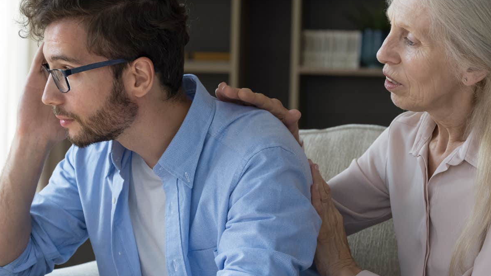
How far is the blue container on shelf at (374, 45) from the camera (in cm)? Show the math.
Edges: (374, 29), (370, 68)
Physical size ≈ 22.7 cm
Size in the image = √((374 − 370)² + (68 − 29)²) = 39 px
Focal length ≈ 750 px
Distance = focal length × physical size ÷ size in the image = 750 × 22.7 ÷ 39 = 436.5 cm
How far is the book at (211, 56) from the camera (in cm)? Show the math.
Edges: (188, 56), (230, 56)
Physical size ≈ 25.0 cm
Size in the image = 230 − 188 = 42 px
Distance = focal length × physical size ÷ size in the image = 750 × 25.0 ÷ 42 = 446.4 cm
